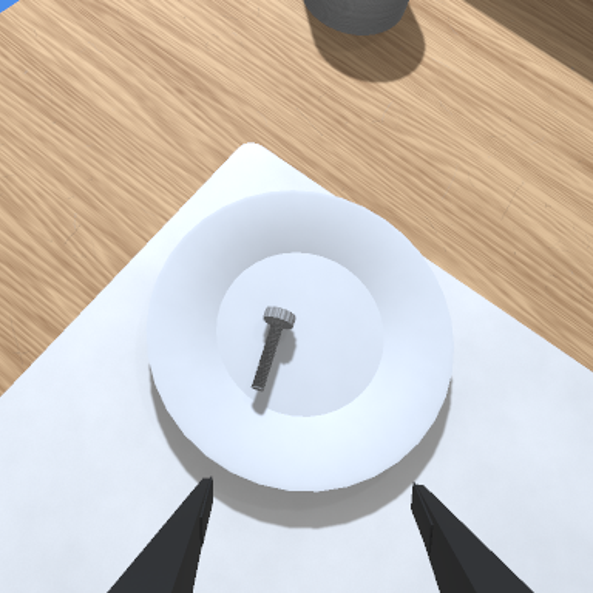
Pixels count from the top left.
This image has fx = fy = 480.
[request] my fingertips and the bolt, less than 5.8 cm apart?
[reply] no
[request] my fingertips and the plate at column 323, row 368, less than 30 cm apart?
[reply] yes
[request] my fingertips and point column 128, row 73, less than 70 cm apart?
[reply] yes
[request] my fingertips and point column 102, row 22, less than 72 cm apart?
[reply] yes
